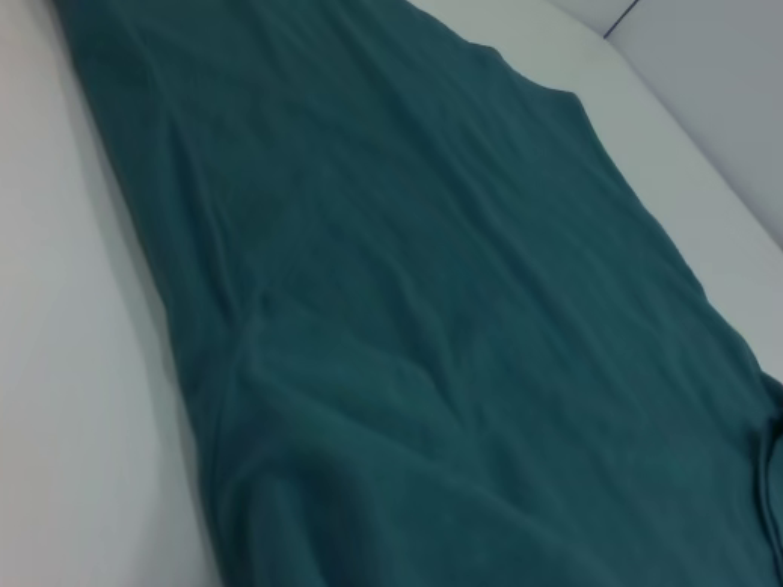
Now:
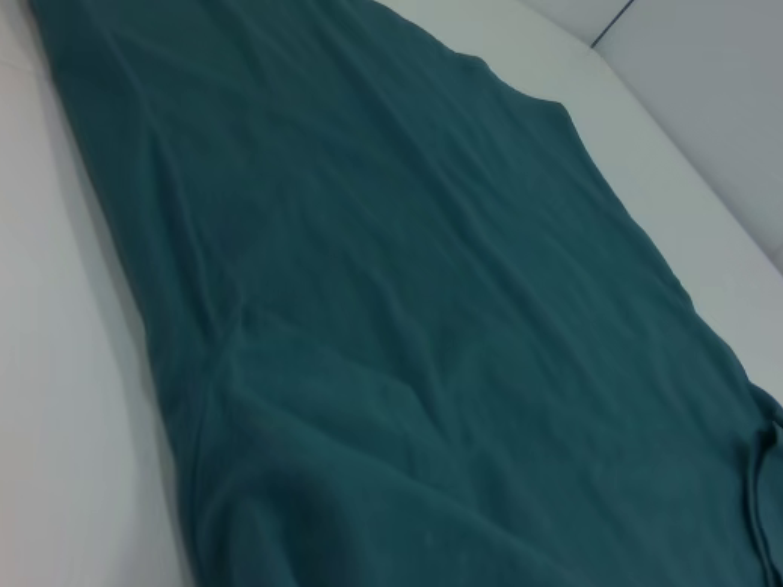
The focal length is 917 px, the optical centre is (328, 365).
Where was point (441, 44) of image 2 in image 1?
[455, 35]
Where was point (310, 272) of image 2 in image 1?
[326, 258]
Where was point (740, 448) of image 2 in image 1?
[751, 436]
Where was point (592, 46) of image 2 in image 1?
[604, 36]
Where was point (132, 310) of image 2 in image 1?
[153, 294]
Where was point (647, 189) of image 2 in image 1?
[660, 179]
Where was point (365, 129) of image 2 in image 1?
[380, 117]
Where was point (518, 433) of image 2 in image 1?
[531, 419]
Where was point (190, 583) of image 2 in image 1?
[213, 558]
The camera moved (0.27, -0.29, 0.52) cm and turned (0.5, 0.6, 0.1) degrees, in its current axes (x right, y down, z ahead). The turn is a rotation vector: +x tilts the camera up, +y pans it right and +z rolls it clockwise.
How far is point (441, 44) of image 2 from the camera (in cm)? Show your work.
In image 1: (455, 35)
Lens distortion: small
Without the rotation = (455, 35) rotated by (-0.5, -0.6, -0.1) degrees = (444, 44)
Disparity in x = 444 - 441 = 3 px, too small to triangulate
Estimated depth ≈ 72.2 cm
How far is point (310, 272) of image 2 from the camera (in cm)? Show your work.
In image 1: (326, 258)
Lens distortion: small
Without the rotation = (326, 258) rotated by (-0.5, -0.6, -0.1) degrees = (316, 266)
Disparity in x = 316 - 310 = 6 px, too small to triangulate
Estimated depth ≈ 37.5 cm
